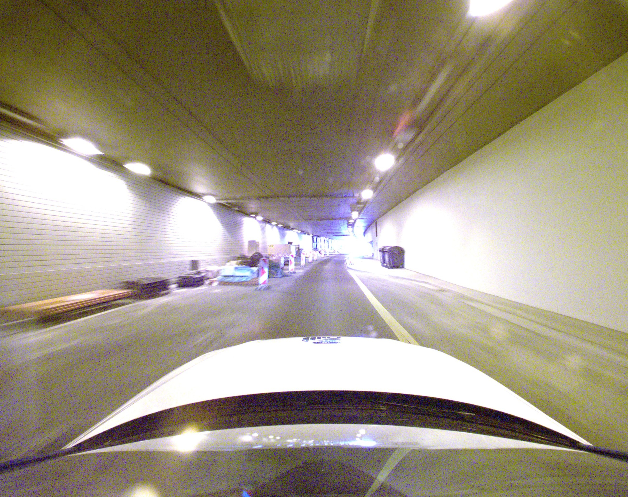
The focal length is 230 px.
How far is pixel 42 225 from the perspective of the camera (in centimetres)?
580

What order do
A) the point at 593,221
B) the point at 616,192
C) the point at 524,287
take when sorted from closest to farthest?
the point at 616,192, the point at 593,221, the point at 524,287

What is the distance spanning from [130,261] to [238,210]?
899cm

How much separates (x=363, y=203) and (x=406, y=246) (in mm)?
3781

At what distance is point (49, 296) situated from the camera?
19.2 ft

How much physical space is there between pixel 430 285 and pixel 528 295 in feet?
12.4

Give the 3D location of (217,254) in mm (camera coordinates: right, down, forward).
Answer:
(-6274, 444, 14681)

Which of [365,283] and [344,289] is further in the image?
[365,283]

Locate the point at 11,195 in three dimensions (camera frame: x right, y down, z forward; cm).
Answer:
(-683, -113, 523)

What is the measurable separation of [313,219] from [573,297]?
20.5 meters

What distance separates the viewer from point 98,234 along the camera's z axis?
7237mm

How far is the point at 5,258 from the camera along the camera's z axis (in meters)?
5.14

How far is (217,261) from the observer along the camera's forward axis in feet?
47.4

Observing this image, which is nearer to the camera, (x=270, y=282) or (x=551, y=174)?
(x=551, y=174)

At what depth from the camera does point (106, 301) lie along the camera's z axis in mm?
6211

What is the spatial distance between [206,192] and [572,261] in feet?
43.8

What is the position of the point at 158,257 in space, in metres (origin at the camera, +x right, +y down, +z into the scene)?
(-6.60, 0.43, 9.67)

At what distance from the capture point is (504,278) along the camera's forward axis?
632cm

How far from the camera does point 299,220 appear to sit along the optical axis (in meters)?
25.1

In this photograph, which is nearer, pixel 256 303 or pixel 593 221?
pixel 593 221

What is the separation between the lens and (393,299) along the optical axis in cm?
692

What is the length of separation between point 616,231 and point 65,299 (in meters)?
11.2

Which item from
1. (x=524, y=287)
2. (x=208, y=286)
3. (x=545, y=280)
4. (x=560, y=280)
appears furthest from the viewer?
(x=208, y=286)
